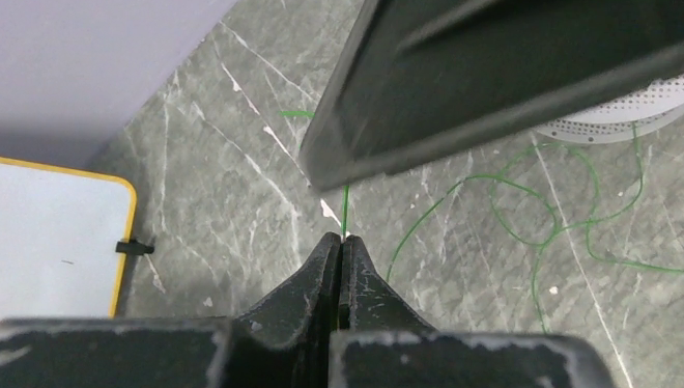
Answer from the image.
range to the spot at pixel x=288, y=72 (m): 0.513
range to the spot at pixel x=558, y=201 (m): 0.381
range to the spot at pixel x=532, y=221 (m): 0.387
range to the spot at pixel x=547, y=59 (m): 0.079
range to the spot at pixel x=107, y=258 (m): 0.536
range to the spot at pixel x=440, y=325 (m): 0.409
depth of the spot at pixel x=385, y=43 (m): 0.092
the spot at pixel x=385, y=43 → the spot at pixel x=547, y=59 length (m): 0.032
